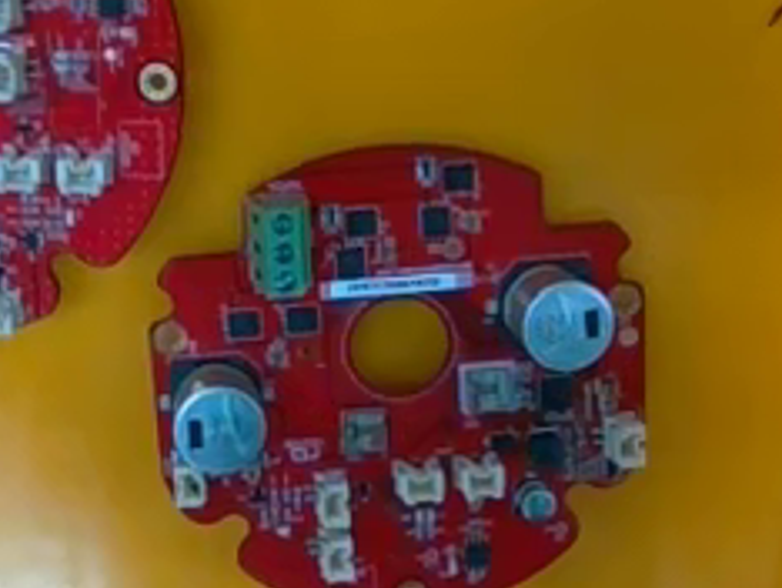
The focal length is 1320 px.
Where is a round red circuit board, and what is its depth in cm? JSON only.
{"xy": [258, 385], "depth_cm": 24.3}
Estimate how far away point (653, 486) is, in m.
0.263
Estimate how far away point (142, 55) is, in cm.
21.6
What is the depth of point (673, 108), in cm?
23.5
